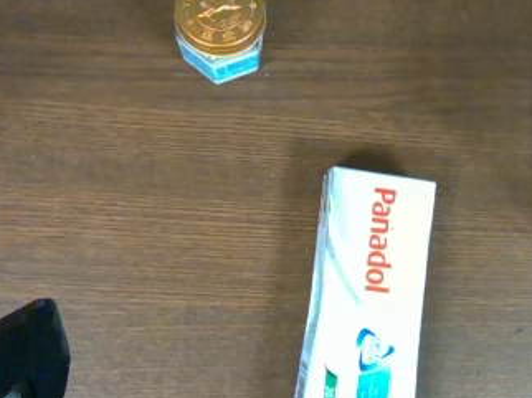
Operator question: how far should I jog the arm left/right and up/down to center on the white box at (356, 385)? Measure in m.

Right 0.011 m, then down 0.125 m.

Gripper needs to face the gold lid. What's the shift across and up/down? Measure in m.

Left 0.048 m, then up 0.019 m.

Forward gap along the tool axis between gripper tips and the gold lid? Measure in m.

Approx. 0.165 m.

